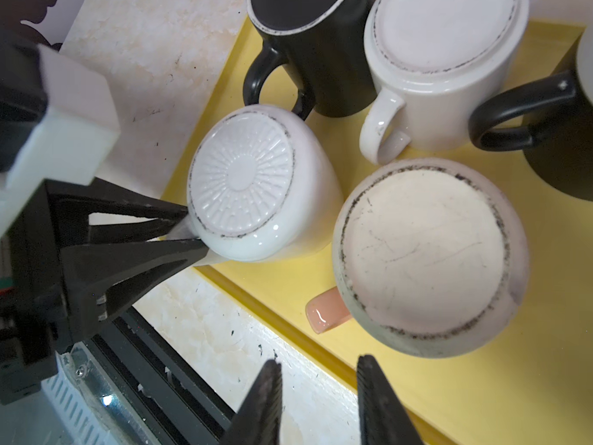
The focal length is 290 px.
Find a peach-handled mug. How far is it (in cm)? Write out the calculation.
Location: (426, 252)
Edge pixels: (333, 263), (528, 253)
Size in pixels = √((528 - 333)² + (263 - 253)²) = 195 px
True size ≈ 7.8 cm
Depth = focal length × true size / size in pixels = 290 × 7.8 / 195 = 11.6 cm
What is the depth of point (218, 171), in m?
0.175
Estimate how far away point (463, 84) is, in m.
0.146
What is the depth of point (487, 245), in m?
0.112
